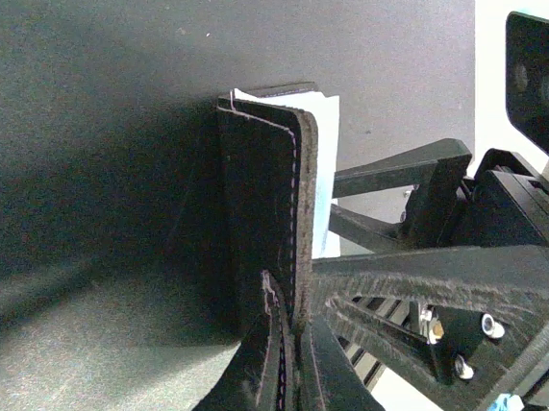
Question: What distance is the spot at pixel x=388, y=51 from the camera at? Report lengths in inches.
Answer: I'd say 10.9 inches.

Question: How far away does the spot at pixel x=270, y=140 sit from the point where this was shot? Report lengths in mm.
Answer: The spot at pixel x=270, y=140 sits about 86 millimeters away.

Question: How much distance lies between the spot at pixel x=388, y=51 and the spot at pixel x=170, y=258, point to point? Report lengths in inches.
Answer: Around 9.1 inches, point to point.

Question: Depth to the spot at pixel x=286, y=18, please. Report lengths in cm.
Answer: Somewhere near 17.6 centimeters.

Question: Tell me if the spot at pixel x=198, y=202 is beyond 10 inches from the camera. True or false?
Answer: false

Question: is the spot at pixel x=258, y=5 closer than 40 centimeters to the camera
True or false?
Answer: true

